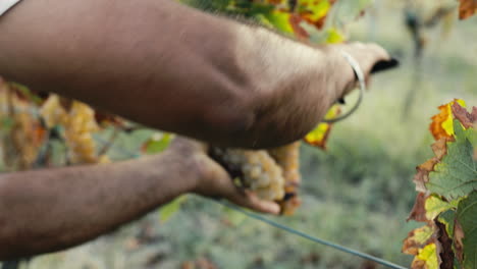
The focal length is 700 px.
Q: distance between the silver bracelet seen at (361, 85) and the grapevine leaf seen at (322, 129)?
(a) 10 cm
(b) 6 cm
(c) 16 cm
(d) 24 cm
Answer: (c) 16 cm
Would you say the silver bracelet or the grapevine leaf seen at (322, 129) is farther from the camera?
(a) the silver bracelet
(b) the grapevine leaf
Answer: (b) the grapevine leaf
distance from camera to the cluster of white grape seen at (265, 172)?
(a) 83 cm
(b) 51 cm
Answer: (a) 83 cm
